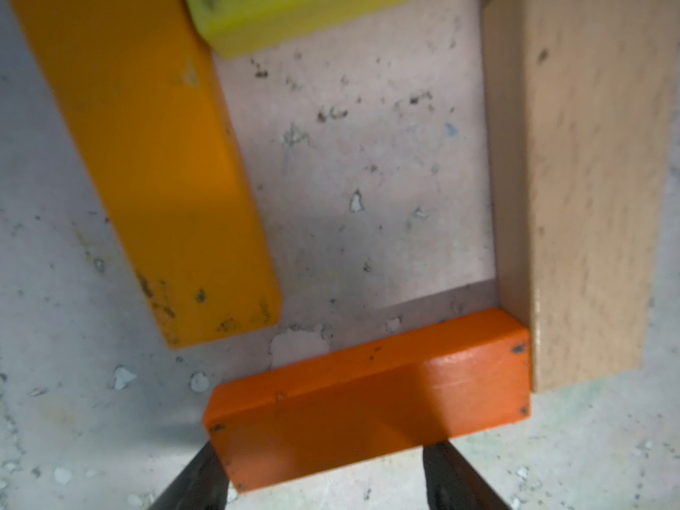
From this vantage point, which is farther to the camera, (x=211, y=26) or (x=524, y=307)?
(x=524, y=307)

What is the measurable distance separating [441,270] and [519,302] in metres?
0.020

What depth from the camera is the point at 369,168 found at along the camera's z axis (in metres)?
0.072

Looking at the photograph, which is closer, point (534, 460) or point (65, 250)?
point (65, 250)

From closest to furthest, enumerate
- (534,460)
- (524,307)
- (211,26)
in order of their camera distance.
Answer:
1. (211,26)
2. (524,307)
3. (534,460)

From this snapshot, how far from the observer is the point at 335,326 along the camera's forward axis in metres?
0.082

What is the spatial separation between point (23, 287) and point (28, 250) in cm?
1.0

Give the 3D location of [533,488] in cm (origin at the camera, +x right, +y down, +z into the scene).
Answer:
(7.5, 8.4, 10.9)

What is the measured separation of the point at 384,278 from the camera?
0.262 ft

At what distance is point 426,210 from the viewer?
7.6 cm

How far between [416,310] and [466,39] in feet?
0.202

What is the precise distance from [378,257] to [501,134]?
0.038 m

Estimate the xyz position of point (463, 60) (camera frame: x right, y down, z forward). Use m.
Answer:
(0.027, -0.040, 0.068)

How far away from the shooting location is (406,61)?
0.066 metres

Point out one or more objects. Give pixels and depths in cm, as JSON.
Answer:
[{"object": "amber bar", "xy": [148, 168], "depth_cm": 5.7}, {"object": "tan bar", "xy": [580, 199], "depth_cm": 6.7}, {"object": "orange bar", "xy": [369, 397], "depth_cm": 7.5}]

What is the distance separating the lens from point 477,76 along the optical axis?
6.9 cm

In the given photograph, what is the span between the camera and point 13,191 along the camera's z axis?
0.066 m

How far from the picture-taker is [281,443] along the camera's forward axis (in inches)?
3.00
